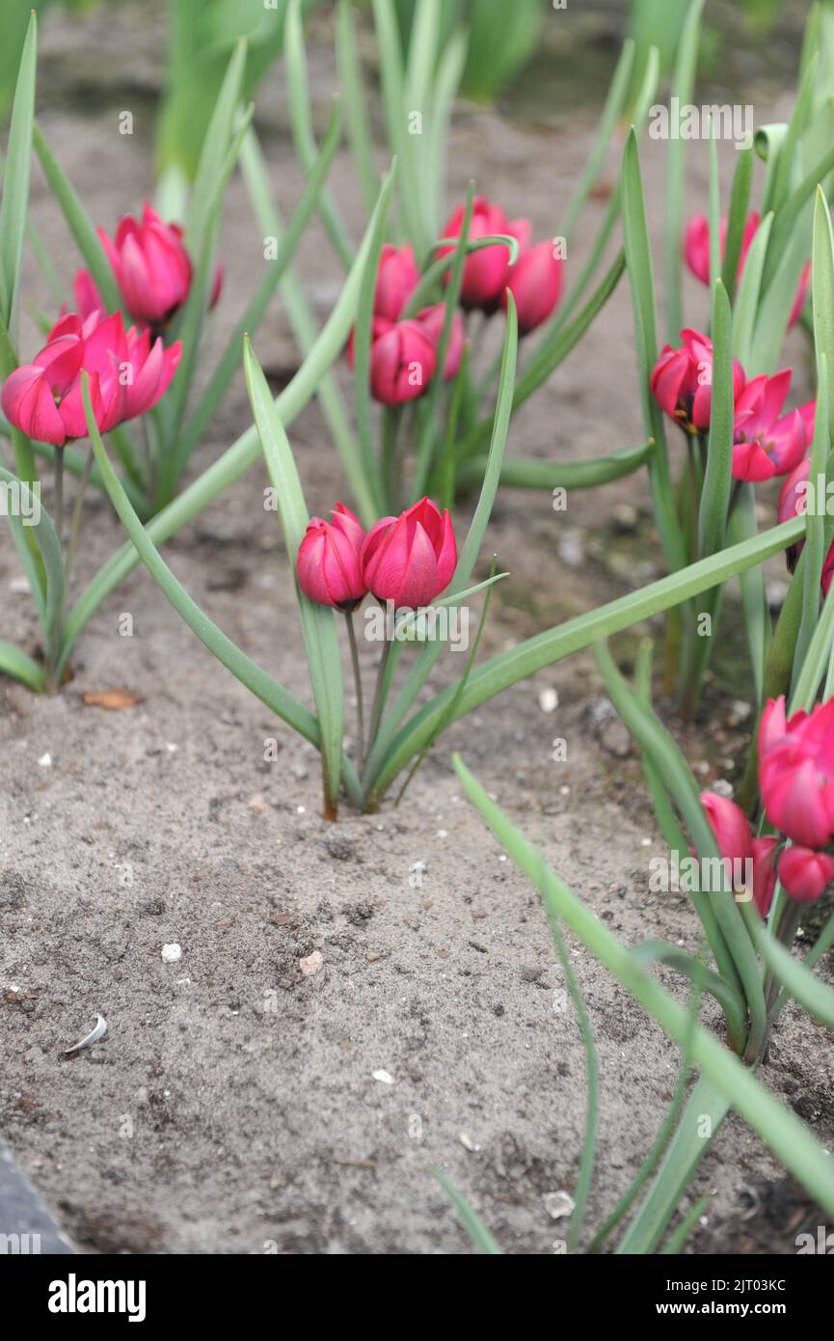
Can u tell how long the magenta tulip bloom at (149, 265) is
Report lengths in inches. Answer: 1.7
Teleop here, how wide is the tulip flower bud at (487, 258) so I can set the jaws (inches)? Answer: 1.2
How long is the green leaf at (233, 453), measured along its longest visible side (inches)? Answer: 7.2
